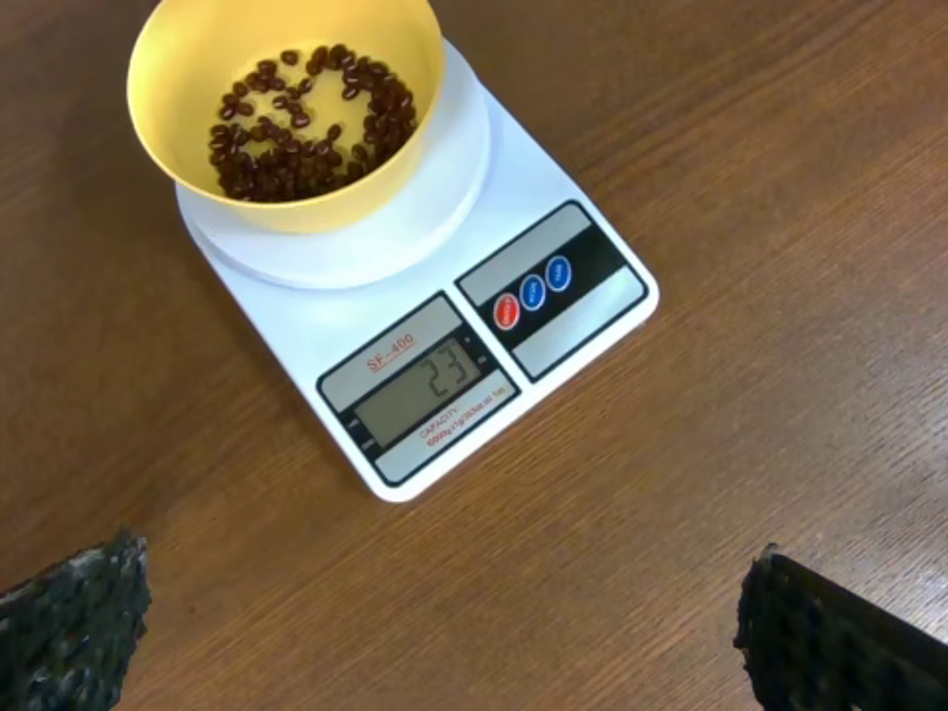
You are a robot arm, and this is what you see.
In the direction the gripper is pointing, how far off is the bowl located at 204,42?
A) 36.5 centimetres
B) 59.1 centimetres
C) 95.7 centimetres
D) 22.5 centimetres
D)
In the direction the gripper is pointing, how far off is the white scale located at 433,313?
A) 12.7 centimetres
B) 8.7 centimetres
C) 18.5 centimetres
C)
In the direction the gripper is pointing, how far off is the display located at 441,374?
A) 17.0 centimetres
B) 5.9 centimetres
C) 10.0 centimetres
A)
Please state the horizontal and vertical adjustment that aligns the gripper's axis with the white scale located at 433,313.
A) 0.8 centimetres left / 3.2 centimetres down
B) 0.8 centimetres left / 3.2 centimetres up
A)
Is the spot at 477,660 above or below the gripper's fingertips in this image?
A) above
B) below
B)
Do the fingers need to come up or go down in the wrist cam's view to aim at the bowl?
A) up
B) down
A)
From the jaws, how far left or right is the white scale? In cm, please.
0.8 centimetres left
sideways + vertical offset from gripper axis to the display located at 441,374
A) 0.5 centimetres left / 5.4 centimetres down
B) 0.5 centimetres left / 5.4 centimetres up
A)
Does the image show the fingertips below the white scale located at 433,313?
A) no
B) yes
B)
